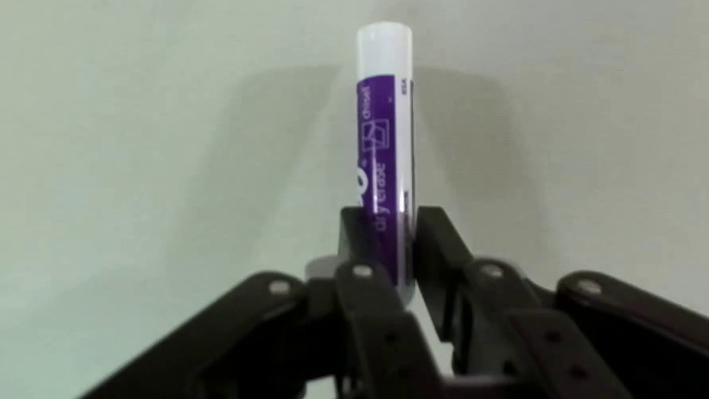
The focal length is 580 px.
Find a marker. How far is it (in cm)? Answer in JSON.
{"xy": [385, 127], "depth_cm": 16.4}
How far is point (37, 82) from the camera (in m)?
0.207
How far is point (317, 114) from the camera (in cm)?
20.8
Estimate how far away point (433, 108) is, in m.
0.208
